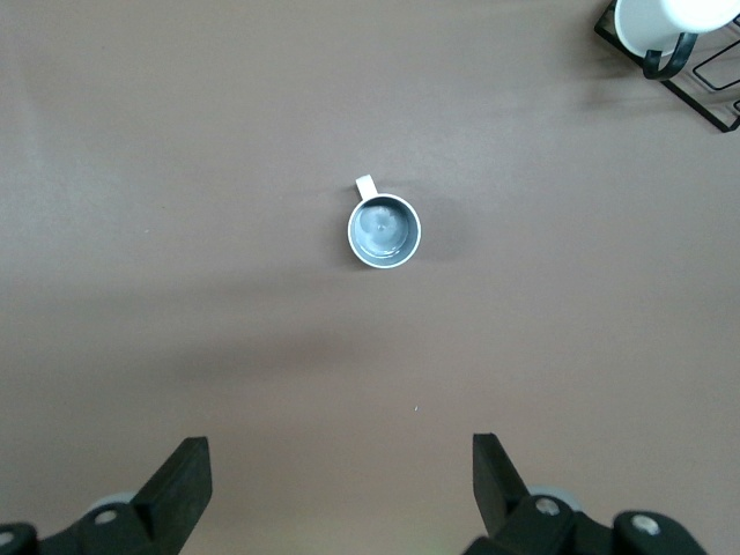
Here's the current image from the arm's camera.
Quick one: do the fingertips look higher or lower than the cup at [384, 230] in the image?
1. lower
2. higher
1. lower
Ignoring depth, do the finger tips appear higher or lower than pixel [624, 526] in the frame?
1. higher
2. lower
1. higher
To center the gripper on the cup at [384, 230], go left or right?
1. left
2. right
2. right
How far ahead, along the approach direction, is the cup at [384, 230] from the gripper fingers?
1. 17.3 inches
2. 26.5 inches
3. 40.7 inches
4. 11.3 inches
1. 17.3 inches
